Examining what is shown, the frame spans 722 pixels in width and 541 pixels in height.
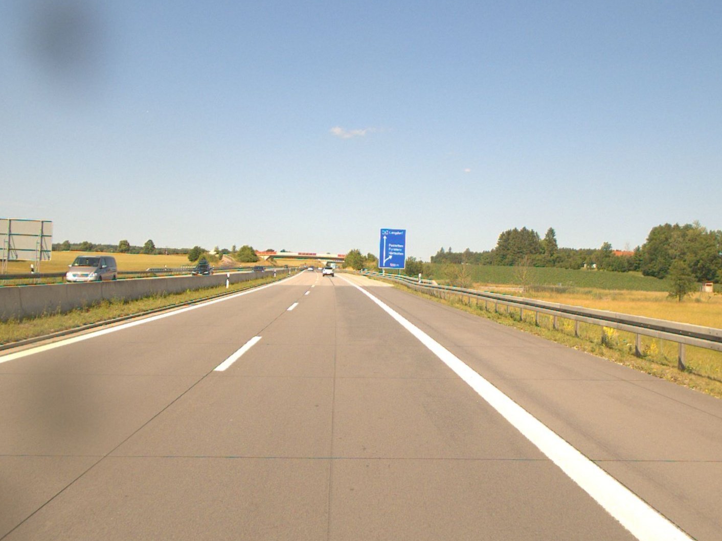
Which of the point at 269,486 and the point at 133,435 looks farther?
the point at 133,435

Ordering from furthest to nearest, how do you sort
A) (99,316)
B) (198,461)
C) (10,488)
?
1. (99,316)
2. (198,461)
3. (10,488)

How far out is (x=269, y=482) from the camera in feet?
19.8

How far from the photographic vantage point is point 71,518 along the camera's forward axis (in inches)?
198

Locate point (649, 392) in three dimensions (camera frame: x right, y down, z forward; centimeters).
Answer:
(363, 147, 1038)

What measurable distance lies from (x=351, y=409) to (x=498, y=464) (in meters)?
2.65

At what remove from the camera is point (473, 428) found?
25.9ft

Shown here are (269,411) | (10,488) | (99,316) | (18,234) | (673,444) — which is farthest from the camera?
(18,234)

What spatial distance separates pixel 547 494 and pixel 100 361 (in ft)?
30.7

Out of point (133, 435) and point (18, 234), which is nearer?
point (133, 435)

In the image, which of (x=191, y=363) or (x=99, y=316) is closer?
(x=191, y=363)

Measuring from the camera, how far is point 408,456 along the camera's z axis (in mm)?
6740

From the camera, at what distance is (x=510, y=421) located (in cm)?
832

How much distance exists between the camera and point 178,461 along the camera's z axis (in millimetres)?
6521

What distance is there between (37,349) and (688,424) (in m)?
11.7

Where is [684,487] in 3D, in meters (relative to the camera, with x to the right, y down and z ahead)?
(2.30, 1.47, 5.86)

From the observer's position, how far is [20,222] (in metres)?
58.8

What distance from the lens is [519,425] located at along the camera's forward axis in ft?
26.7

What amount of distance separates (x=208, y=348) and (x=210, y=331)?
3.92m

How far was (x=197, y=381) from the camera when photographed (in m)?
11.0

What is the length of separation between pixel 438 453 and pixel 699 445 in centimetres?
237

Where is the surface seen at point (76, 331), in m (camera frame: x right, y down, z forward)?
(-6.80, 1.39, 19.77)

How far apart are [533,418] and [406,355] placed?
6156 mm
